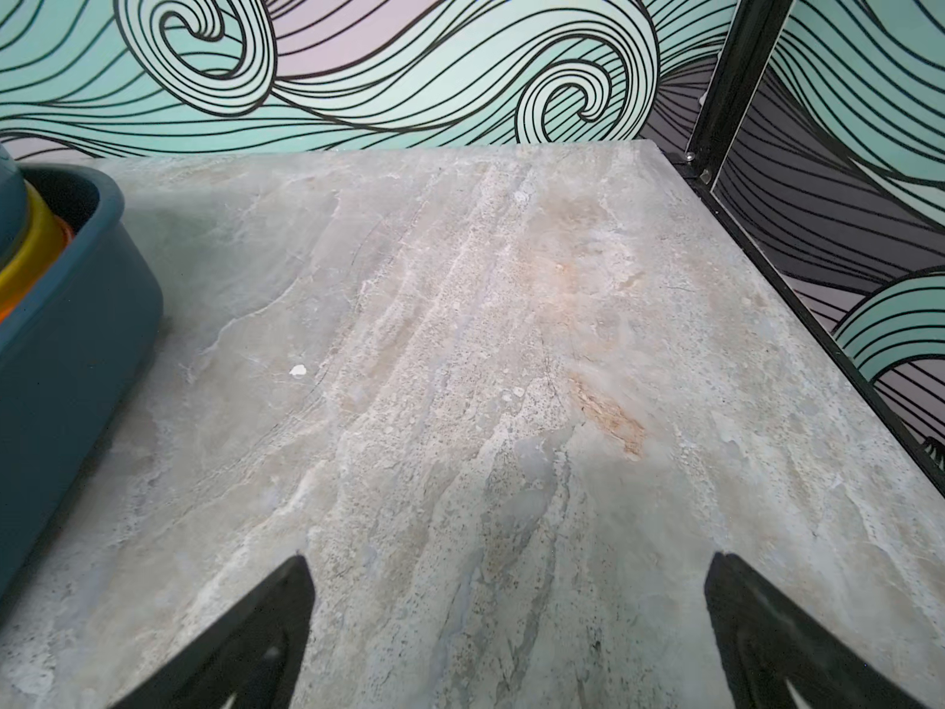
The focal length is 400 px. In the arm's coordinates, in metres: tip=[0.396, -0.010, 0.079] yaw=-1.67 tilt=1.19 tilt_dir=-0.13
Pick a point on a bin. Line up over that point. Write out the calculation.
Bin: pixel (36, 393)
Going straight down, the gripper lands at: (493, 633)
Offset right in the image ≈ -0.172 m
Offset up in the image ≈ 0.063 m
Image right, in the arm's axes = (cos(yaw), sin(yaw)) = (cos(-1.67), sin(-1.67)) = (-0.099, -0.995)
Image up, in the arm's axes = (-sin(yaw), cos(yaw)) = (0.995, -0.099)
Move = offset right × image right + offset up × image up = -0.172 × (-0.099, -0.995) + 0.063 × (0.995, -0.099) = (0.080, 0.165) m
New position = tip + move = (0.396, -0.010) + (0.080, 0.165) = (0.476, 0.155) m
Distance to move = √(0.080² + 0.165²) = 0.183 m
Lined up before the move (within 0.02 m)? 0.183 ≥ 0.02, so no
